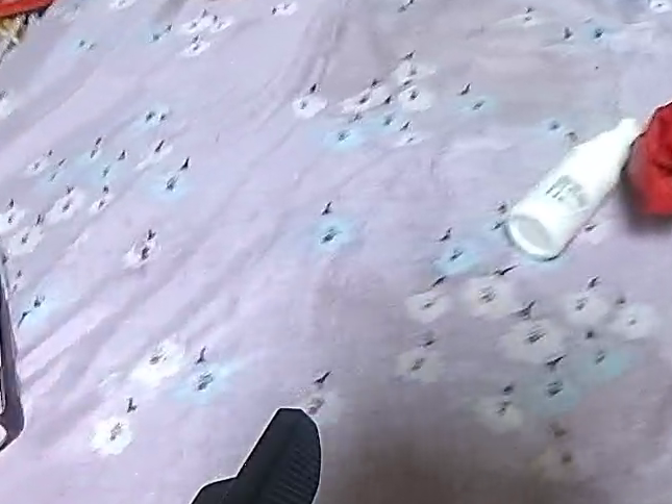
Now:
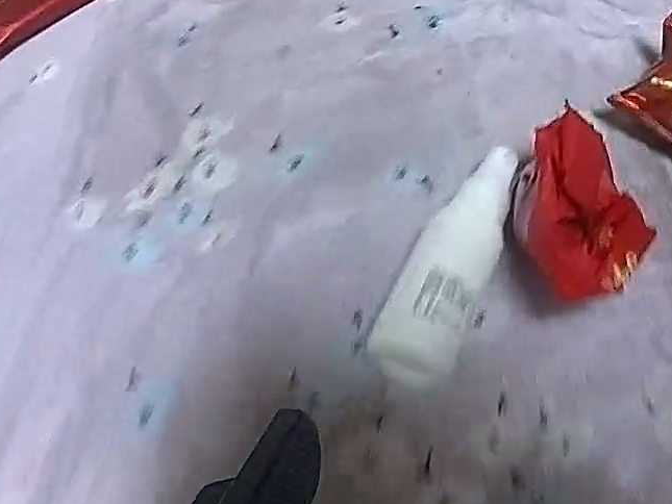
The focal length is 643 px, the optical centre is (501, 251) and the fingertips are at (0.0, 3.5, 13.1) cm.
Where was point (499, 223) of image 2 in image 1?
[618, 164]
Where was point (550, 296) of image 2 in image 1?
[644, 219]
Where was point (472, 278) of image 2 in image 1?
[590, 189]
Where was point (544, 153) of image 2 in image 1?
[658, 120]
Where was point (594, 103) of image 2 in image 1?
out of view
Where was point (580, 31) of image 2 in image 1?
out of view
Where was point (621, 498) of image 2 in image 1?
[665, 368]
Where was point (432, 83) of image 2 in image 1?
[589, 75]
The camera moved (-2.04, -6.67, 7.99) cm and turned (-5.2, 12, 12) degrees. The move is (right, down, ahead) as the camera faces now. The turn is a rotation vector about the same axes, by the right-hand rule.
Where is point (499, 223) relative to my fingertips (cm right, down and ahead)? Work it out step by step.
Same point in image 1: (618, 164)
Lens distortion: small
Without the rotation = (618, 164) rotated by (5.2, -12, -12) degrees = (457, 97)
Shift in y = 97 - 223 = -126 px
Pixels from centre = 97 - 251 = -154 px
Depth = (focal length * move down - pixels from centre * move ahead) / shift = (643 * (-6.67) - (-154) * 7.99) / (-126) = (-4288.81 - (-1230.46)) / (-126) = -3058.35 / (-126) = 24.3 cm
Right of the camera = (x - centre x) * depth / focal length = (499 - 501) * 24.3 / 643 = -0.1 cm
Down from the camera = (y - centre y) * depth / focal length = (223 - 251) * 24.3 / 643 = -1.1 cm
Offset = (right, down, depth) - fingertips = (-0.1, -1.1, 24.3) - (0.0, 3.5, 13.1) = (-0.1, -4.6, 11.2) cm
Between the fingers? no
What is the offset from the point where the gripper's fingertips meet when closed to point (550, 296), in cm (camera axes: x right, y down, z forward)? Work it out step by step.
Same point in image 1: (644, 219)
Lens distortion: small
Without the rotation = (644, 219) rotated by (5.2, -12, -12) degrees = (493, 147)
Shift in y = 147 - 296 = -149 px
Pixels from centre = 147 - 251 = -104 px
Depth = (focal length * move down - pixels from centre * move ahead) / shift = (643 * (-6.67) - (-104) * 7.99) / (-149) = (-4288.81 - (-830.96)) / (-149) = -3457.85 / (-149) = 23.2 cm
Right of the camera = (x - centre x) * depth / focal length = (550 - 501) * 23.2 / 643 = 1.8 cm
Down from the camera = (y - centre y) * depth / focal length = (296 - 251) * 23.2 / 643 = 1.6 cm
Offset = (right, down, depth) - fingertips = (1.8, 1.6, 23.2) - (0.0, 3.5, 13.1) = (1.8, -1.9, 10.1) cm
Between the fingers? no
